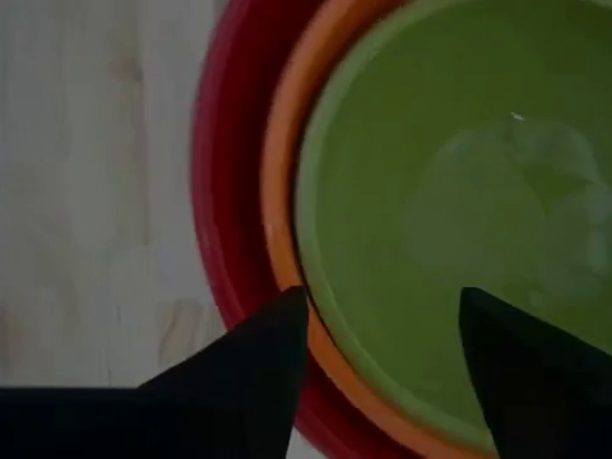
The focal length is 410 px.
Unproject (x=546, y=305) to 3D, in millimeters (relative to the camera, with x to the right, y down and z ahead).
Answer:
(112, 35, 182)

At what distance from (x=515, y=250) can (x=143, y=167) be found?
0.705 feet

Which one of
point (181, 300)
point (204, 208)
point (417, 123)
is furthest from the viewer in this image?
point (181, 300)

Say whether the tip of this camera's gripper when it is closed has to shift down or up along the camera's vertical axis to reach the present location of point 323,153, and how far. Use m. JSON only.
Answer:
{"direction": "up", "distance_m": 0.048}

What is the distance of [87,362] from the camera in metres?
0.254

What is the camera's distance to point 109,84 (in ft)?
0.862

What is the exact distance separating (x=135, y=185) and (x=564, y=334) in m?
0.242

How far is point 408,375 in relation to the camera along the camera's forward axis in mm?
154

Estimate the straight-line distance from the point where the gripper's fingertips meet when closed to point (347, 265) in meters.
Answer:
0.060

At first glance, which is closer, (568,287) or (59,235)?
(568,287)

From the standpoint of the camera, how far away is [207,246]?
0.499 ft

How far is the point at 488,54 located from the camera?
0.176 metres

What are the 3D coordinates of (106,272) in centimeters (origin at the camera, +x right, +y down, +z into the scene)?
(-11.8, 2.5, 25.6)

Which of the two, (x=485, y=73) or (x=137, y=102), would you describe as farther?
(x=137, y=102)

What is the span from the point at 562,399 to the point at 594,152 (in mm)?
171

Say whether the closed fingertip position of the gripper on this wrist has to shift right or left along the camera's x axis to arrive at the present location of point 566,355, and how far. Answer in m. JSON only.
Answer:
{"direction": "right", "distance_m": 0.023}

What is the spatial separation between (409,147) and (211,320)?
15.1cm

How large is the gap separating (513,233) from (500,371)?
13.1 centimetres

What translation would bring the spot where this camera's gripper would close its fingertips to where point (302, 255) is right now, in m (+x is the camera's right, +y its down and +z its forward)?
(-0.021, -0.009, 0.049)

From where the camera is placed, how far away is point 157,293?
0.253m

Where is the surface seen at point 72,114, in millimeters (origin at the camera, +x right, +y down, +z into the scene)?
(-142, -70, 263)

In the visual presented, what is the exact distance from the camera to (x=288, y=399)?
86 millimetres

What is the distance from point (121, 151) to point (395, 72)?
0.174m

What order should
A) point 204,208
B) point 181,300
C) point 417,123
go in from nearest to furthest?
point 204,208 < point 417,123 < point 181,300

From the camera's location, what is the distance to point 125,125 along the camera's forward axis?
0.260 meters

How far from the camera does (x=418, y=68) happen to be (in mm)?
173

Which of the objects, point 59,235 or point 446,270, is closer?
point 446,270
